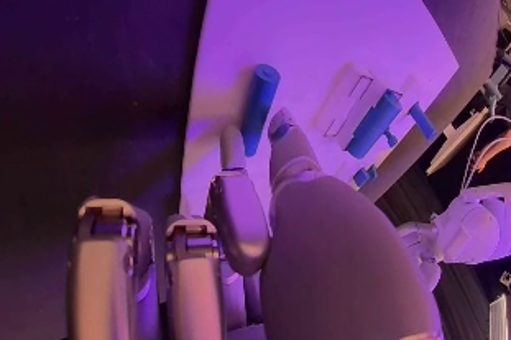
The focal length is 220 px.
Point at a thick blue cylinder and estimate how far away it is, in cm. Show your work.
Position in the image: (377, 120)
Endpoints: (351, 155), (396, 95)
Size in pixels = sqrt((396 - 351)^2 + (155 - 95)^2) = 75 px
Actual size ≈ 6.4 cm
Depth = focal length * actual size / size in pixels = 220 * 6.4 / 75 = 18.8 cm
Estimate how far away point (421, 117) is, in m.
0.255
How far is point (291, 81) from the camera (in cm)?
13.8
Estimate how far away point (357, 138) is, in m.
0.205
